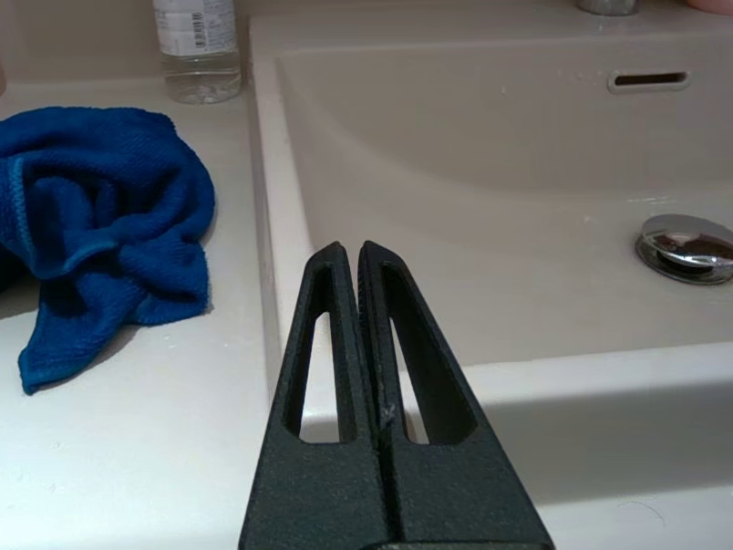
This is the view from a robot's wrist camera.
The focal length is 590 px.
i need the depth for the spot at pixel (600, 2)
(Unit: mm) Roughly is fine.
around 521 millimeters

Given the spot at pixel (204, 70) and the spot at pixel (494, 315), return the one closer to the camera.
the spot at pixel (494, 315)

Please give distance of the spot at pixel (156, 313) from the spot at pixel (487, 177). (Unit: mm) Roughly is fine.
around 317 millimeters

